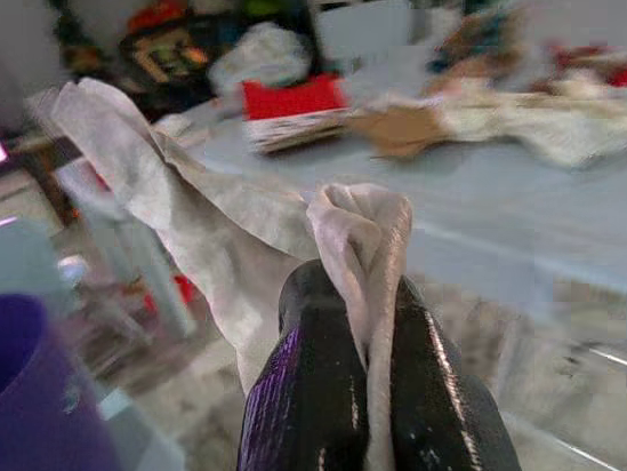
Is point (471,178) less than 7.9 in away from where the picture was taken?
no

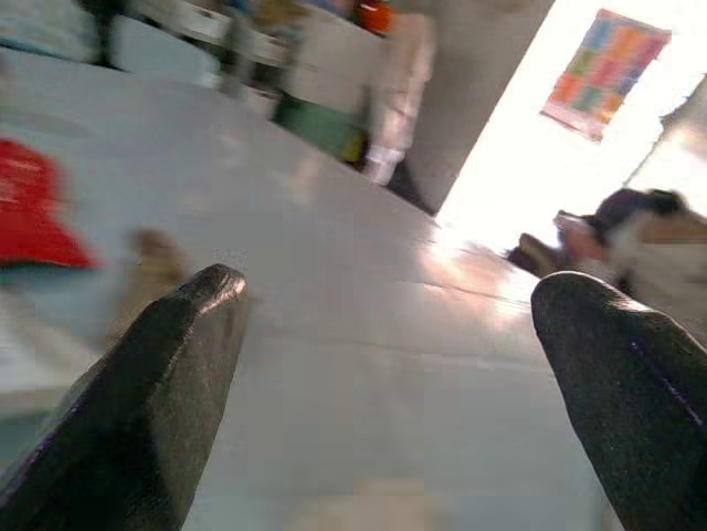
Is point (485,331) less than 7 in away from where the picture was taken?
no

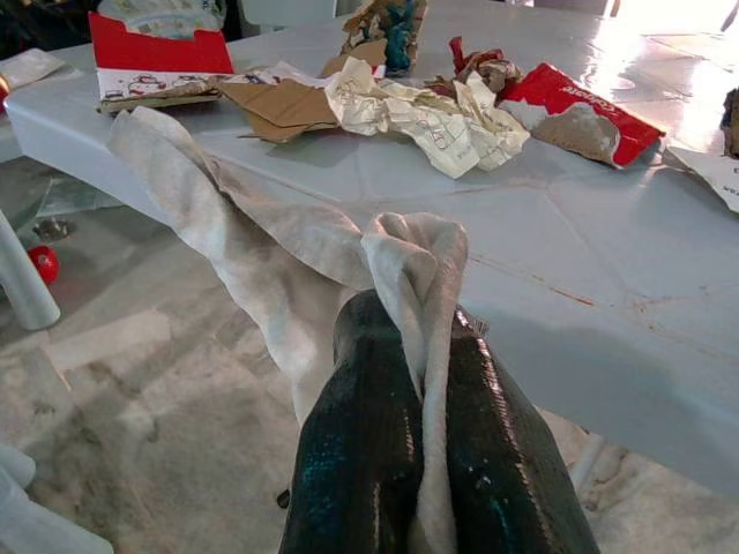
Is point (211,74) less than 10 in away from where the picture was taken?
no

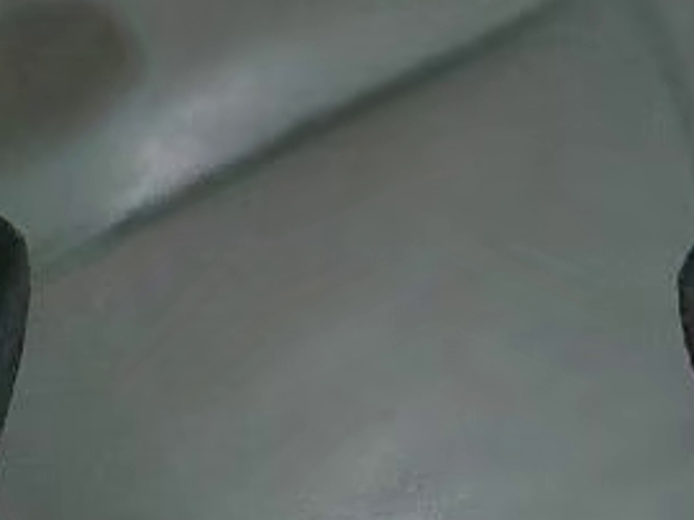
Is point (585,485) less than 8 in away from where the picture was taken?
no

